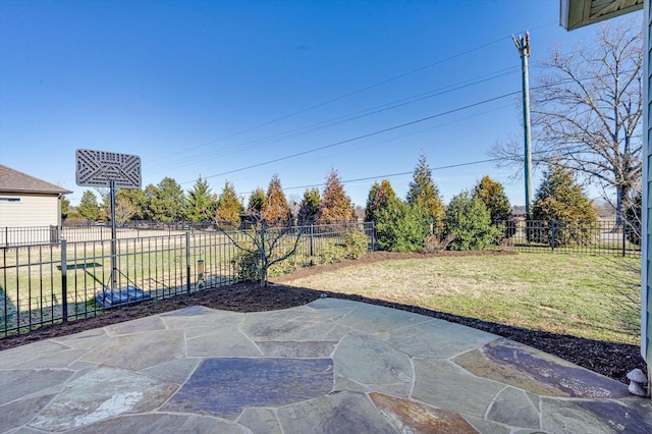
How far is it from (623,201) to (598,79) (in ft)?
50.5

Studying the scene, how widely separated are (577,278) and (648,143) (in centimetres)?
574

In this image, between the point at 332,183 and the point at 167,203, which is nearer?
the point at 332,183

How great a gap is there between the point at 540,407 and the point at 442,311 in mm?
2269

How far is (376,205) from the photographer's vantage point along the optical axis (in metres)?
17.3

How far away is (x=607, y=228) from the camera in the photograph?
10828mm

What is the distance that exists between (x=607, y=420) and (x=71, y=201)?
51.0m

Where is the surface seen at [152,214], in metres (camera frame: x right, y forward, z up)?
(-18.40, 31.78, 0.27)

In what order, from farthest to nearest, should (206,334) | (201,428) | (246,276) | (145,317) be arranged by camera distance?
(246,276)
(145,317)
(206,334)
(201,428)

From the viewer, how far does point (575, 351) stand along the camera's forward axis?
271cm

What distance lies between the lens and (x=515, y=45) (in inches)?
487

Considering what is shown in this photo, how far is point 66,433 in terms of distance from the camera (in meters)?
1.60

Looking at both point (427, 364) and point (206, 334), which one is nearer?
point (427, 364)

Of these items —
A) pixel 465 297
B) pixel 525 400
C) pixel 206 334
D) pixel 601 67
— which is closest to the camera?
pixel 525 400

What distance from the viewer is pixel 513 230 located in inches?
496

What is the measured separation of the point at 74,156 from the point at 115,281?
2693 mm

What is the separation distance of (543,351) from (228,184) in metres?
25.4

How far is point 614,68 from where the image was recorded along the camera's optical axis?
1393 cm

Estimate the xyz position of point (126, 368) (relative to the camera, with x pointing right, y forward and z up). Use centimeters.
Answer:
(-160, 241, -122)

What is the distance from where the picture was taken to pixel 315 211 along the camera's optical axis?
18.9 m

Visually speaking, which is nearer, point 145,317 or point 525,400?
point 525,400

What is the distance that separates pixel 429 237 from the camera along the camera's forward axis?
10.4 metres

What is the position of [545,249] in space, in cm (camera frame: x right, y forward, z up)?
(814, 1112, -119)
